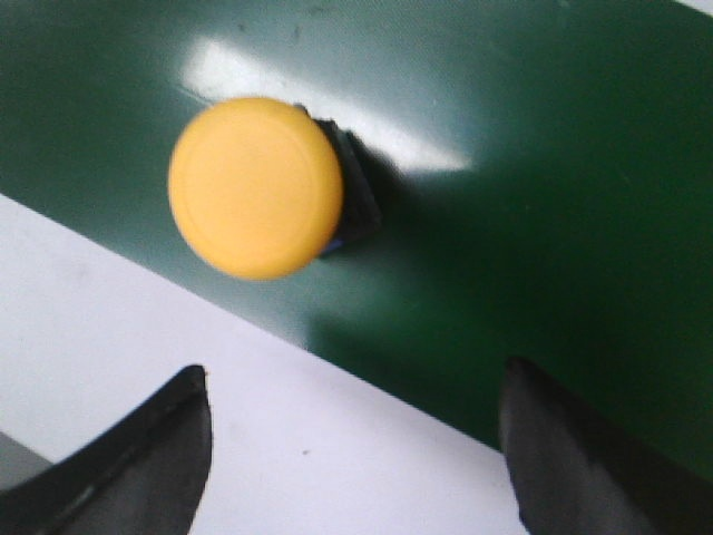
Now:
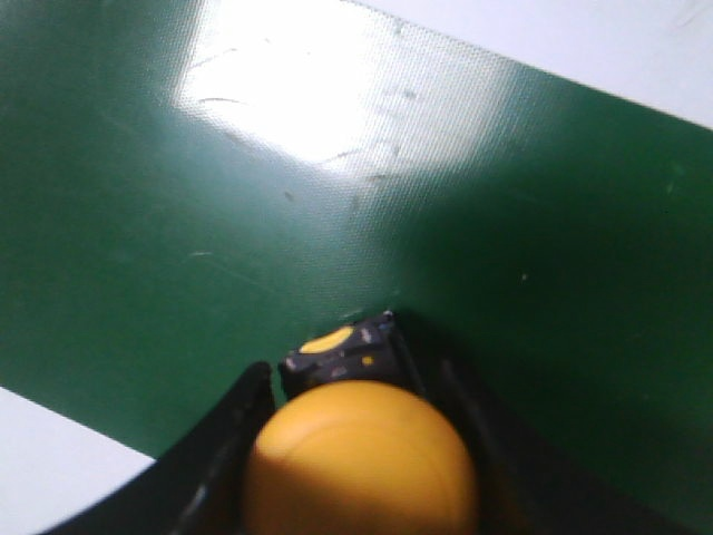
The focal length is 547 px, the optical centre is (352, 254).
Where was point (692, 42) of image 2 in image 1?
out of view
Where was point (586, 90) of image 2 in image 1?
out of view
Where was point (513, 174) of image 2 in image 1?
[555, 66]
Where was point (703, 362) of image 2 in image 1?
[708, 235]
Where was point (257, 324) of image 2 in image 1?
hidden
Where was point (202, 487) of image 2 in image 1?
on the gripper
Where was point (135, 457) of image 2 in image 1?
[209, 309]
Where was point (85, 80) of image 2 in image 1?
out of view
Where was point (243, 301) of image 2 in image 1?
hidden
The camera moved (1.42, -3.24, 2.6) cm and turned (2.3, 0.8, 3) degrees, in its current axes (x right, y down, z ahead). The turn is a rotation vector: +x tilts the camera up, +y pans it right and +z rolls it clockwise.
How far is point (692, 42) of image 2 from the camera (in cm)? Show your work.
In image 1: out of view, so can't triangulate
Estimated depth ≈ 13.9 cm
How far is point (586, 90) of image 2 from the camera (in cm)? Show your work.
In image 1: out of view, so can't triangulate
Estimated depth ≈ 14.2 cm
